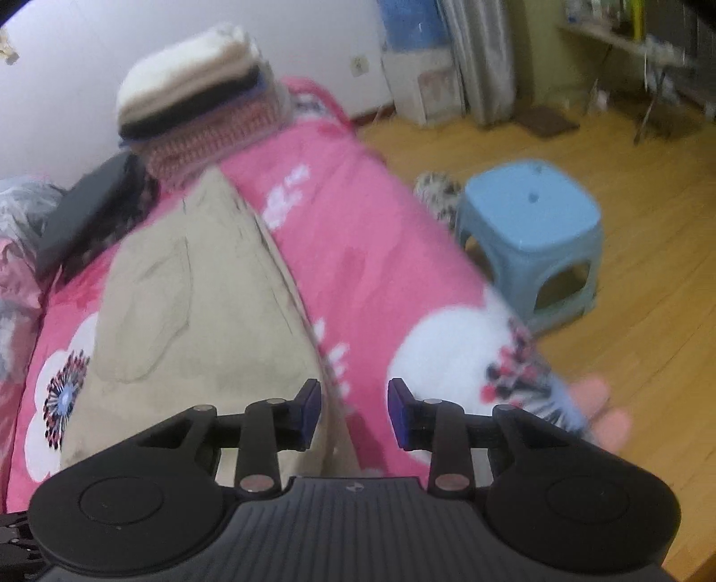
Query: From this vantage point, how far off is the point at (333,416) in m? Use a full sentence.
Result: Relative to the camera, the point at (333,416) sits at a depth of 0.171 meters.
Query: how far is the point at (175,359) from the point at (135,204) in real life
In m, please. Use a full sentence.
Result: The point at (175,359) lies at a distance from the point at (135,204) of about 0.384 meters.
Query: Which is further off, the point at (443,378) or the point at (567,307)? Use a full sentence.
Result: In this photo, of the point at (443,378) and the point at (567,307), the more distant one is the point at (567,307).
Query: What's the range from the camera to the point at (372,206) in m? Use a full sentence.
Result: The picture puts the point at (372,206) at a depth of 0.284 meters.
